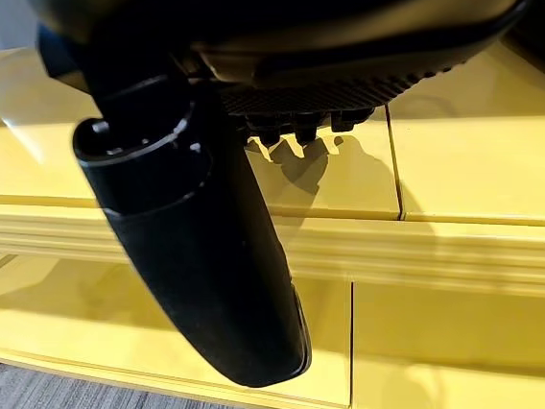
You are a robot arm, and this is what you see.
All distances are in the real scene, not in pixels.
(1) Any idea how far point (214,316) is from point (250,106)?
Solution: 0.053 metres
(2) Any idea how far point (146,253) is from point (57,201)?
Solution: 0.119 metres
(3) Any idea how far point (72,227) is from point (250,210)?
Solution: 0.117 metres
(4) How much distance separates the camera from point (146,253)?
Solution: 0.063 metres
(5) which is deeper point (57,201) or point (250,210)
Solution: point (57,201)
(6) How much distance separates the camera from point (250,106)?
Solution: 0.073 metres
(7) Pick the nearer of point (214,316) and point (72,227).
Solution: point (214,316)
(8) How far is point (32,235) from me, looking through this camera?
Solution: 0.150 metres
